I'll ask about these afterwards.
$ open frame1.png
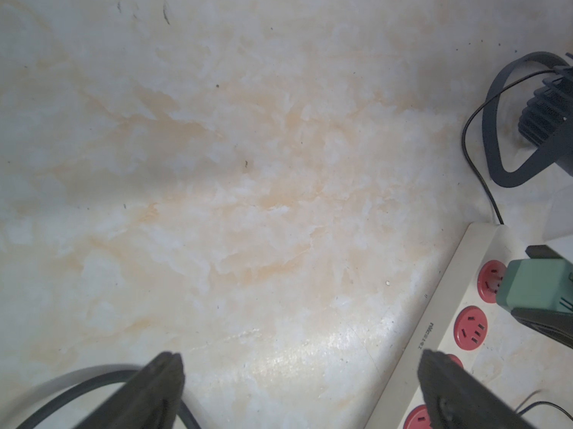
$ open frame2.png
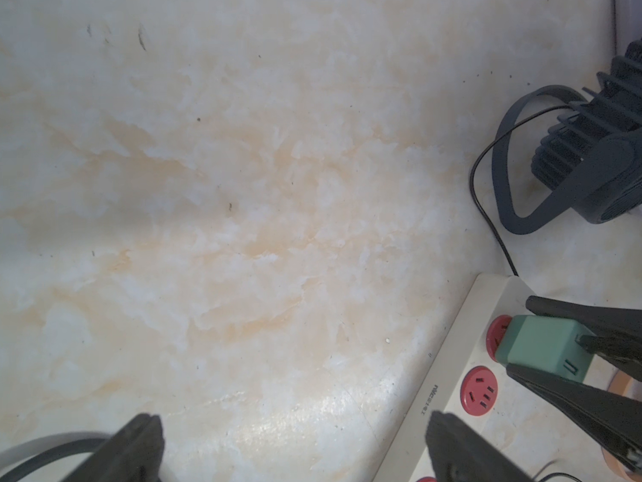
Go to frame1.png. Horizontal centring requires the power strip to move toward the left.
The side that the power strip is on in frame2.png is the right.
